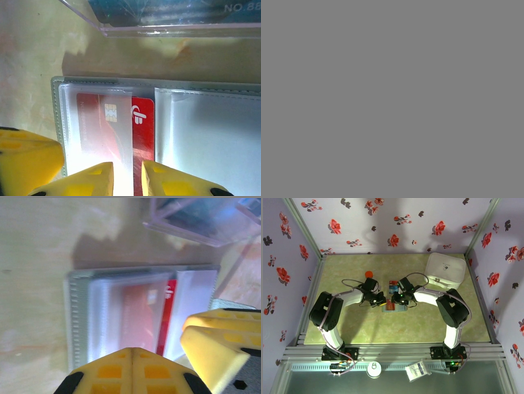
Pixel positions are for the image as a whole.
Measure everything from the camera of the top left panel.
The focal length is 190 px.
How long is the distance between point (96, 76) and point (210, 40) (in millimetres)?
72

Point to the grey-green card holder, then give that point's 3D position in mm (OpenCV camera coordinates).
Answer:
(219,144), at (43, 23, 91)

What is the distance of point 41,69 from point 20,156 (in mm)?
83

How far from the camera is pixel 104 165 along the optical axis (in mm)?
84

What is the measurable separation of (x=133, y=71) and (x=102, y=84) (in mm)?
23

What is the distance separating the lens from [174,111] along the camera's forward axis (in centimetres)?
9.9

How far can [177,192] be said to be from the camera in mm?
73

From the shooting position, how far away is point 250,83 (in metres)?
0.082

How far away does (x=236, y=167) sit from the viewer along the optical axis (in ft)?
0.294

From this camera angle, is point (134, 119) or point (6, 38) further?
point (6, 38)

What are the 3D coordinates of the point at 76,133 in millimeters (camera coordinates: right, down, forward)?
(-40, 27, 139)

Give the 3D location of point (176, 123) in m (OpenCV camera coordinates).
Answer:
(0.024, 0.013, 0.100)

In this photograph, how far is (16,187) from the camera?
0.089 m

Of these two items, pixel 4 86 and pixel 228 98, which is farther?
pixel 4 86

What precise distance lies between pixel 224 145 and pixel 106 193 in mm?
60

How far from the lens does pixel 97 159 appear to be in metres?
0.132

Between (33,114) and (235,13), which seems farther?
(33,114)

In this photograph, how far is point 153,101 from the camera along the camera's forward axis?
0.330ft

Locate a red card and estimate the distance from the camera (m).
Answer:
(142,125), 0.106 m
